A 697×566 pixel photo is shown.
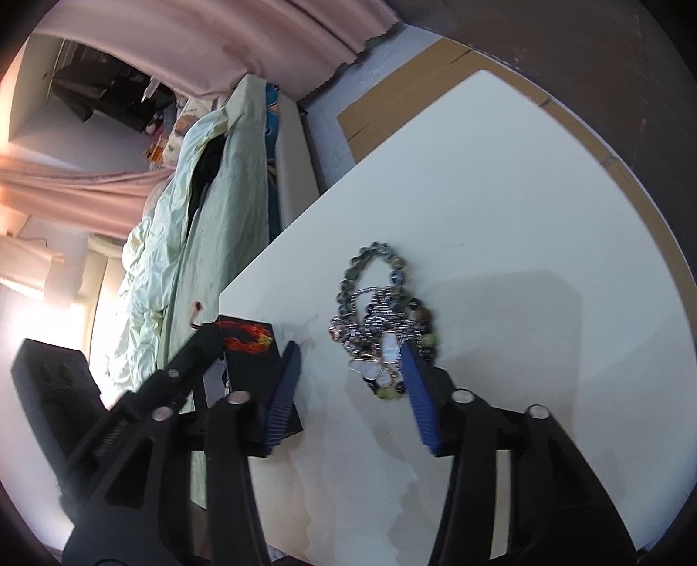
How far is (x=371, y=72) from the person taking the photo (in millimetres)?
1068

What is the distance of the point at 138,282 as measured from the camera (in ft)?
3.272

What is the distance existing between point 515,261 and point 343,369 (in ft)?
0.464

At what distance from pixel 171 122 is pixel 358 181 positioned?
2.277 m

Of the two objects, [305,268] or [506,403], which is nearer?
[506,403]

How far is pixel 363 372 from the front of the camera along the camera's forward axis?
0.173m

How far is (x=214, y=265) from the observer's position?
1.522ft

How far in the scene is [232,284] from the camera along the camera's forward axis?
0.365 meters

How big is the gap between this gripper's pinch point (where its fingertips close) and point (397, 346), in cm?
4.0

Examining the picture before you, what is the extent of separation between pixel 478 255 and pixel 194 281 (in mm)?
571

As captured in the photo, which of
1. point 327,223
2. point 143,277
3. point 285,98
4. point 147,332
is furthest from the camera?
point 285,98

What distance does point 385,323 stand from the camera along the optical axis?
16.7cm

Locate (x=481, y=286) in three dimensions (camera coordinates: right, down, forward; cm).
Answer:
(7.5, 0.4, 14.0)

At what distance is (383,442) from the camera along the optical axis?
0.156 m

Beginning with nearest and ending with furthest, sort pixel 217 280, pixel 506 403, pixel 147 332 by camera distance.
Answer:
pixel 506 403, pixel 217 280, pixel 147 332

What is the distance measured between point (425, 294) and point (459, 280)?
0.024 m

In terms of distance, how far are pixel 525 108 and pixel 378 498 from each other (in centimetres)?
29.7

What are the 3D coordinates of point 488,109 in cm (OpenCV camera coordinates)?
(10.4, -12.7, 15.1)

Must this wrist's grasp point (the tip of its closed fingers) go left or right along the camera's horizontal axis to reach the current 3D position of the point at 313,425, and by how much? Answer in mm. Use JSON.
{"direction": "left", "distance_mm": 31}

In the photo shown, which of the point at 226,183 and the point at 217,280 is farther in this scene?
the point at 226,183

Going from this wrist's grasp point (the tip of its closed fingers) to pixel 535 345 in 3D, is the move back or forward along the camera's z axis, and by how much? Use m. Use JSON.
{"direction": "back", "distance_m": 0.019}

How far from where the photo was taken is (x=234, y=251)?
47.6 cm

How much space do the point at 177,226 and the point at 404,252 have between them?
74.4 cm

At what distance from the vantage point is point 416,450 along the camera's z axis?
13.9 centimetres

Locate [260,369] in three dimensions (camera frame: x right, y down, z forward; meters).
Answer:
(-0.082, 0.083, 0.228)

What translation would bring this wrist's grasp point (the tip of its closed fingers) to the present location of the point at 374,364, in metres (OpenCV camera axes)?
(0.015, 0.019, 0.040)

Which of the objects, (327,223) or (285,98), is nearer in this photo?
(327,223)
